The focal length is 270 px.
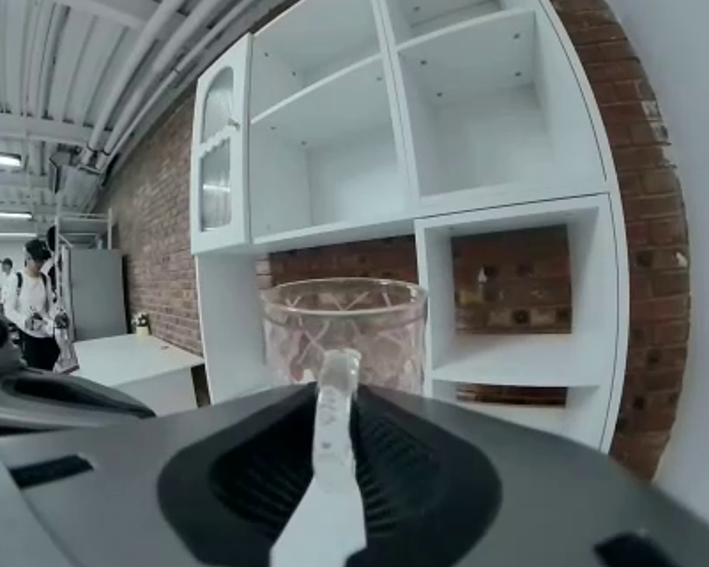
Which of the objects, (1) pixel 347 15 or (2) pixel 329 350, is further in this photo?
(1) pixel 347 15

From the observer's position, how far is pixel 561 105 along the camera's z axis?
337 mm

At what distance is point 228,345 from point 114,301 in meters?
2.184

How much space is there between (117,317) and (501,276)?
118.77 inches

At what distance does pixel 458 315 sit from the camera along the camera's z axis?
0.691m

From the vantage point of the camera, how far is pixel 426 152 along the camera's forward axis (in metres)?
0.464

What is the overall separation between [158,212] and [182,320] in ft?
2.770

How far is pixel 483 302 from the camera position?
656 mm

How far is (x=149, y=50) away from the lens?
3.879 ft

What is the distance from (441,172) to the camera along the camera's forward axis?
552 mm

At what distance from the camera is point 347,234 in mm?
558

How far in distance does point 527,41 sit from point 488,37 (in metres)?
0.081

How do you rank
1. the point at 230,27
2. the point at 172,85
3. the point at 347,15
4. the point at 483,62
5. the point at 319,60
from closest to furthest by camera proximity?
the point at 483,62, the point at 347,15, the point at 319,60, the point at 230,27, the point at 172,85

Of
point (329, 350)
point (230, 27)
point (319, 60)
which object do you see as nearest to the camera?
point (329, 350)

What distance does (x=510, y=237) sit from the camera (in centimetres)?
60.4

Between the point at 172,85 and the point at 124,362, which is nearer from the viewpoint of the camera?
the point at 124,362

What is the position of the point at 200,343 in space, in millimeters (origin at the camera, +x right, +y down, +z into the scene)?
(-873, 362, 1392)

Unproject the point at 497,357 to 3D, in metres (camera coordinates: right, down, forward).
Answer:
(0.253, 0.135, 0.446)

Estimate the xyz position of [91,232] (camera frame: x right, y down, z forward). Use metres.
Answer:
(-3.103, -0.523, 2.291)

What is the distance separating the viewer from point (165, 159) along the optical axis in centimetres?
154.8

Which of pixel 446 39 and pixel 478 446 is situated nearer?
pixel 478 446

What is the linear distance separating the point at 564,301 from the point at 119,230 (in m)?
3.543

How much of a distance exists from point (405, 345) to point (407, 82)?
49.8 cm
